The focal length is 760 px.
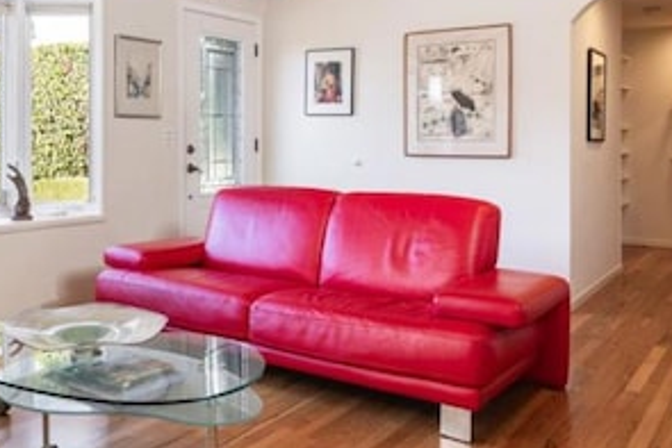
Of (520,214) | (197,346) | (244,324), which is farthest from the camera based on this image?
(520,214)

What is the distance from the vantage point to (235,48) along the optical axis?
586 cm

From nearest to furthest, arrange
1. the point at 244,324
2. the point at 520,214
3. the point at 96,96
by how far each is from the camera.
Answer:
the point at 244,324 < the point at 96,96 < the point at 520,214

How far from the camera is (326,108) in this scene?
5.93 metres

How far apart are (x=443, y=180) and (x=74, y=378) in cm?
362

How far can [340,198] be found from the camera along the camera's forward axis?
399 centimetres

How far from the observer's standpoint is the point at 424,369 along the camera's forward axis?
120 inches

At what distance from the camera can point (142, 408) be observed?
2.30 m

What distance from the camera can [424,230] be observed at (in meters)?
3.66

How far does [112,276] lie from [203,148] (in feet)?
6.32

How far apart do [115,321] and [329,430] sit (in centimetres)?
92

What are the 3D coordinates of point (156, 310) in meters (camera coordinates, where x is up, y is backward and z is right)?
(-0.42, -3.70, -0.88)

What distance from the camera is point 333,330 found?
322cm

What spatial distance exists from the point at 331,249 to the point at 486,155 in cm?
196

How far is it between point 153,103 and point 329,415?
102 inches

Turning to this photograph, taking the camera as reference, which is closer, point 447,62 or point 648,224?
point 447,62

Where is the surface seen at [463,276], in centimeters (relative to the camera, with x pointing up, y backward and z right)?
(-21, -353, 53)

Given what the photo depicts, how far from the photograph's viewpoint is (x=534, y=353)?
3.59m

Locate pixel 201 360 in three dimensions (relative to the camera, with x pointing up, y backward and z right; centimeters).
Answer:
(-48, -274, -48)

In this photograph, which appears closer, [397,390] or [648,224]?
[397,390]

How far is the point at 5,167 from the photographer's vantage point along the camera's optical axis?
4.39 m

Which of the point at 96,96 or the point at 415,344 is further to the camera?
the point at 96,96

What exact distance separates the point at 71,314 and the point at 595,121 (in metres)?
4.26
